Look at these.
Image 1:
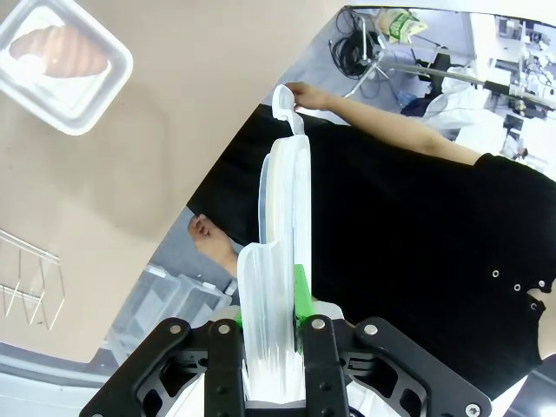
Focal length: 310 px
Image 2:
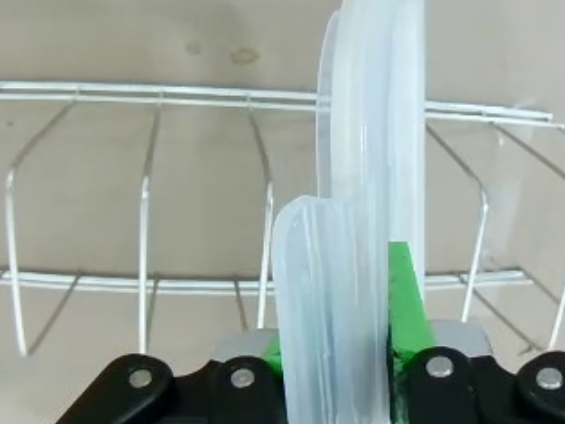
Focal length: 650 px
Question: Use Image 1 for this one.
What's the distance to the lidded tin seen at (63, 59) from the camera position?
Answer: Its depth is about 0.294 metres.

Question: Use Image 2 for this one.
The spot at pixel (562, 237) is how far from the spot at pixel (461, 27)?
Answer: Somewhere around 0.130 metres.

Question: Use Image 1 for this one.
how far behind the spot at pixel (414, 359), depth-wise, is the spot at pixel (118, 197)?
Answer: Just about 0.381 metres.

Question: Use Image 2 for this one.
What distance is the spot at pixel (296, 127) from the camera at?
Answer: Close to 0.294 metres.

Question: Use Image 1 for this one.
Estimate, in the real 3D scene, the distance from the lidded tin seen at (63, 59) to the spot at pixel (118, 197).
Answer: Just about 0.238 metres.

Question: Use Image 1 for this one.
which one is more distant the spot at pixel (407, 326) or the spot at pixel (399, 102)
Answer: The spot at pixel (399, 102) sits farther back.

